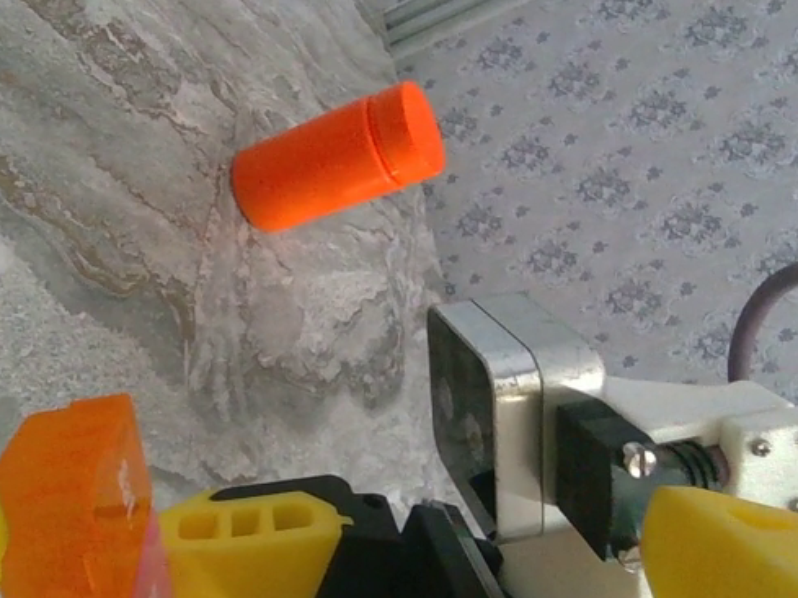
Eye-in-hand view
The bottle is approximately 2.0 in in width.
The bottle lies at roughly 13.1 in from the camera.
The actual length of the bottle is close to 4.6 in.
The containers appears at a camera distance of 4.2 in.
